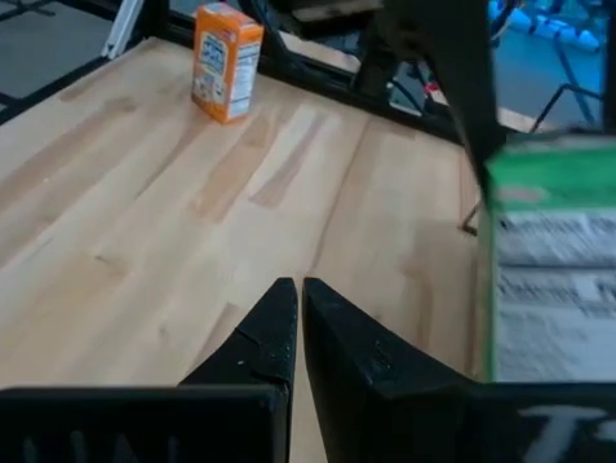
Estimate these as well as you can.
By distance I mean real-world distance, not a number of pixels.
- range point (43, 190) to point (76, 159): 5.6 cm
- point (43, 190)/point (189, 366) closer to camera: point (189, 366)
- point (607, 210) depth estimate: 11.5 cm
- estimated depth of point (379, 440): 5.6 cm
